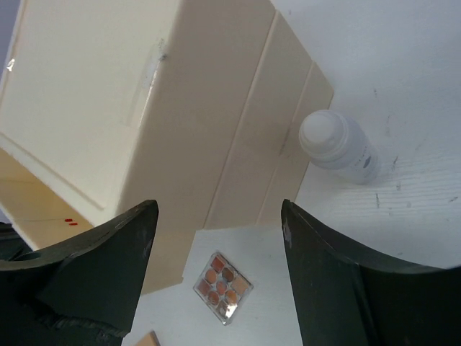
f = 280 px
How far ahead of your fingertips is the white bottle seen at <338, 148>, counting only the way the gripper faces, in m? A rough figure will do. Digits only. 0.05
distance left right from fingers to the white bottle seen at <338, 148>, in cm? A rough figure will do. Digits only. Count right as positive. 8
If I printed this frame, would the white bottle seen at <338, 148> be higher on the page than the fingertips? yes
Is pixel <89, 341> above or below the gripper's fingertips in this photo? below
